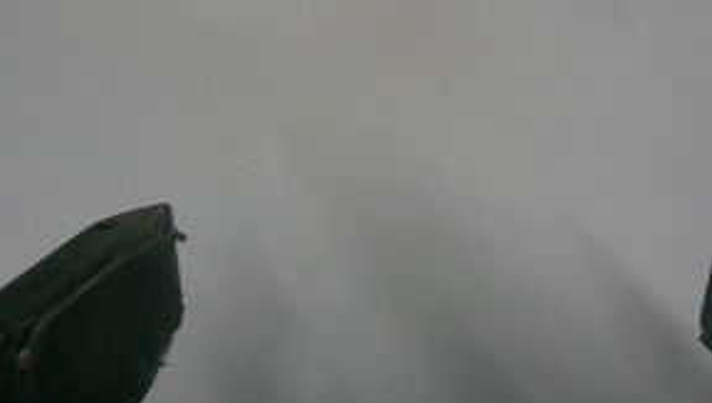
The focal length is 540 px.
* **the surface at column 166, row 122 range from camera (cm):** 17.9
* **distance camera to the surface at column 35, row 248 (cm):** 15.2
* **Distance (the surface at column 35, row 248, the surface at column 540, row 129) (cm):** 15.6
